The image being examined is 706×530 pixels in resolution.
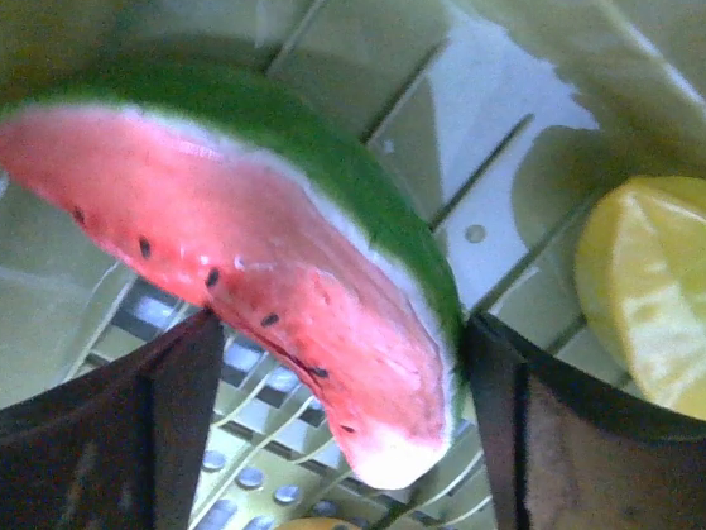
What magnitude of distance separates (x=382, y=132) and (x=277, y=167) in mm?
55

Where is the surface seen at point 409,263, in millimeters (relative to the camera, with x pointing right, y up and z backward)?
(12, 0, -113)

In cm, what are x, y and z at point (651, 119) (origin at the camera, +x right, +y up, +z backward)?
(7.6, 3.7, -13.6)

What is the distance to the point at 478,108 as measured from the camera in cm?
14.9

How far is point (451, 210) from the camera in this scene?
0.162 metres

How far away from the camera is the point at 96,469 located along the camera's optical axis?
8.0cm

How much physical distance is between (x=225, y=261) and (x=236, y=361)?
0.073m

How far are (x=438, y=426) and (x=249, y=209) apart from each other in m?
0.067

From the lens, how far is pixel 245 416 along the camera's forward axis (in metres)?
0.185

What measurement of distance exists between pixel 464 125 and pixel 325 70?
0.041 m

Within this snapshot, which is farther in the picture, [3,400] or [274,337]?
[3,400]

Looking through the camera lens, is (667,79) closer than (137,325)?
Yes

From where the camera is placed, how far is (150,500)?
9.9 cm

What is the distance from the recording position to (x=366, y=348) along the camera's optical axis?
0.118 meters

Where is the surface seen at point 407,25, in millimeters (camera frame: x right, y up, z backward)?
(14, 61, -139)

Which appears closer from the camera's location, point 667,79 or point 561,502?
point 561,502

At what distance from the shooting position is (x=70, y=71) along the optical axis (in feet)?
0.435

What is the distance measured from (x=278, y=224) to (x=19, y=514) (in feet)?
0.202

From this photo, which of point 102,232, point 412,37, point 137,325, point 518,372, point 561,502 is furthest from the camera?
point 137,325

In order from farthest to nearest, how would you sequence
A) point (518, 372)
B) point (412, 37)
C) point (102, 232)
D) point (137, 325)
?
point (137, 325)
point (412, 37)
point (102, 232)
point (518, 372)

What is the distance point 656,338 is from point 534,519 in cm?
7.1

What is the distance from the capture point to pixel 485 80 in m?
0.146

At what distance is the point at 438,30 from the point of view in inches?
5.51
